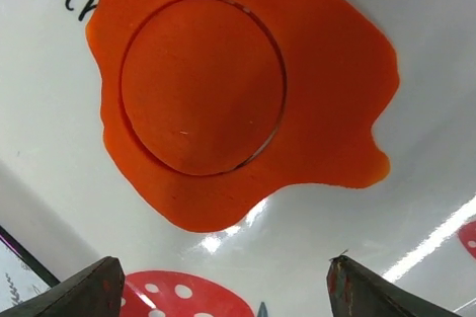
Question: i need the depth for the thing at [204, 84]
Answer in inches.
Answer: 6.5 in

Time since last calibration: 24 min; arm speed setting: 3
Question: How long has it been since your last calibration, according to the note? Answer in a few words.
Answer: 24 min

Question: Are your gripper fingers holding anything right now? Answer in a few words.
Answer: No, nothing

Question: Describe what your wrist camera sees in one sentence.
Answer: A flat orange shape with a wavy edge and a circular ring in it lies on a shiny white surface decorated with red, white-spotted patterns, with two dark gripper fingertips at the bottom edge.

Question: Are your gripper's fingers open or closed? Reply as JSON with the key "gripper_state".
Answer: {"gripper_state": "open"}

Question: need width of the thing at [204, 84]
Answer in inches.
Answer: 2.5 in

